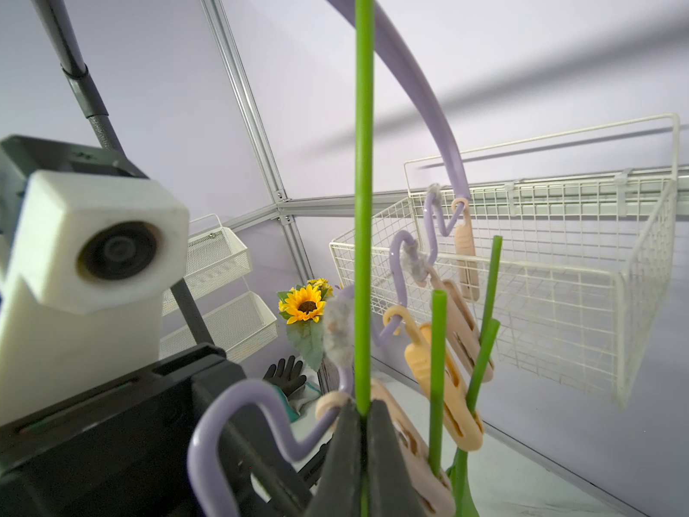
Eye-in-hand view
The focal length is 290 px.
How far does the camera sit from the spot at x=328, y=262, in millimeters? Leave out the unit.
761
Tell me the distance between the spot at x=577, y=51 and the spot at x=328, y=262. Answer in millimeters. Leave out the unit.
607
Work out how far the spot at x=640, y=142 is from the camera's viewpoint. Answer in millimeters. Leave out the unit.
222
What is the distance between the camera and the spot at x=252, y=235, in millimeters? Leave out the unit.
786
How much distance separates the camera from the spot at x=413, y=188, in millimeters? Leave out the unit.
424
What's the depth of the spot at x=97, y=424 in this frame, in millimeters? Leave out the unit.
95
